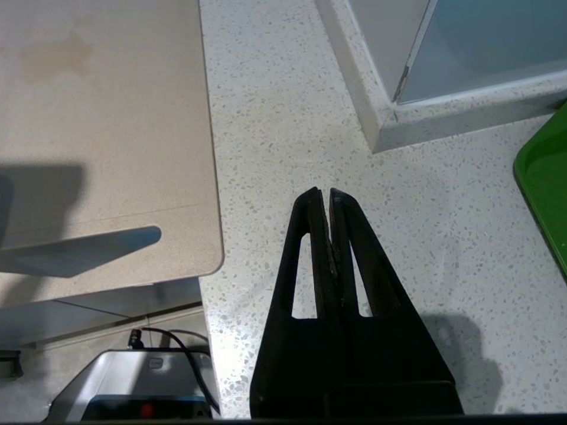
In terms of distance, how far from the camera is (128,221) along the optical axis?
357mm

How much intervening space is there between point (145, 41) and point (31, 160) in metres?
0.173

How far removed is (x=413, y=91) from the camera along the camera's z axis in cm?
31.6

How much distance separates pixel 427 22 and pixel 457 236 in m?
0.187

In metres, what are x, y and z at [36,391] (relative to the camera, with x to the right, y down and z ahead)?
(-0.739, 0.535, 1.141)

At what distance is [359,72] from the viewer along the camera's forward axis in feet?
1.130

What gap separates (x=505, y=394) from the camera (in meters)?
0.298

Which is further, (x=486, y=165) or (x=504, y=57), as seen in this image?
(x=486, y=165)

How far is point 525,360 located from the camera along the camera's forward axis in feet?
1.004

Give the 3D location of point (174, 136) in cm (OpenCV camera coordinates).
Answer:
(-10.9, -7.7, 38.4)

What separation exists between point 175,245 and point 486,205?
0.958 ft

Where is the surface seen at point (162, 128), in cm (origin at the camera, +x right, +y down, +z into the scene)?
(-12.2, -8.5, 38.7)

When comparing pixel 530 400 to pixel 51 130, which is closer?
pixel 530 400

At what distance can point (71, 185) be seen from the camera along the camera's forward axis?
0.369 m

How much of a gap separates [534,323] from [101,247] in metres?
0.387

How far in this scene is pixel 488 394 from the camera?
0.978 ft

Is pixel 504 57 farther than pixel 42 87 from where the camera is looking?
No

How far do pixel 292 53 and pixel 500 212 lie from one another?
0.268 metres

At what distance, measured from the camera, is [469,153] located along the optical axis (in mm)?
371

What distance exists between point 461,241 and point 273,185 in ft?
0.592

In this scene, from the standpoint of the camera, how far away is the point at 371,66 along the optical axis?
344 mm
